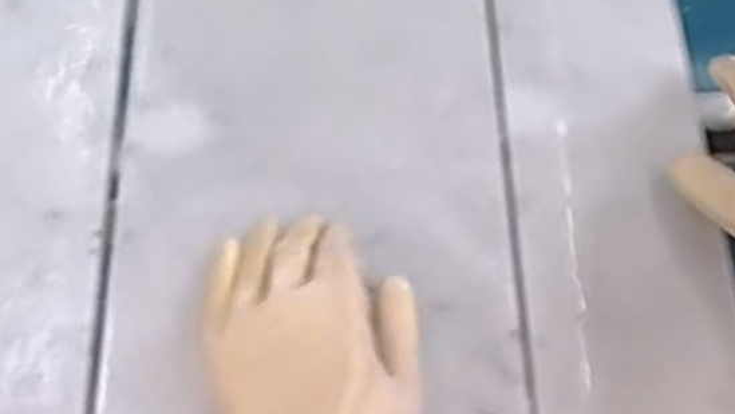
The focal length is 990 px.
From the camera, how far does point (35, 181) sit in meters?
0.54

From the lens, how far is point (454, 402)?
1.498ft

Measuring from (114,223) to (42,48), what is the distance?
130 mm

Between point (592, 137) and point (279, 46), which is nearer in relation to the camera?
point (592, 137)

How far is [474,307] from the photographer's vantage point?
0.48 metres

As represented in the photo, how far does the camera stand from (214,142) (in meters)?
0.53

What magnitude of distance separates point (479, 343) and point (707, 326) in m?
0.11

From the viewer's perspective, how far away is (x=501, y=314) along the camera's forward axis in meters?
0.47

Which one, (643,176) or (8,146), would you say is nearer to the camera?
(643,176)

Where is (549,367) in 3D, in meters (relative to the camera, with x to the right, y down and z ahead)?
(0.085, 0.075, 0.459)

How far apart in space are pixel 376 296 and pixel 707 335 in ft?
0.51

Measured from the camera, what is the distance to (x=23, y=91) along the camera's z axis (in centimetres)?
57.1

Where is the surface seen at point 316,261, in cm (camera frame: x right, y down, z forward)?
(-2.3, 2.5, 45.3)

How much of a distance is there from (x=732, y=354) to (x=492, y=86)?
0.610 ft

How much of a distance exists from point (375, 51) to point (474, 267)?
141 millimetres

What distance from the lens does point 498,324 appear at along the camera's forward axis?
473 millimetres

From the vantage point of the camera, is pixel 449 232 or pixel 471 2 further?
pixel 471 2

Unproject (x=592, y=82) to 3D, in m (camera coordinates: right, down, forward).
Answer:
(0.119, -0.066, 0.522)

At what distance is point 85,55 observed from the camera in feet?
1.90

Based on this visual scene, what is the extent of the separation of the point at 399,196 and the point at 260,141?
8.1cm

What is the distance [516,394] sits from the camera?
457 mm
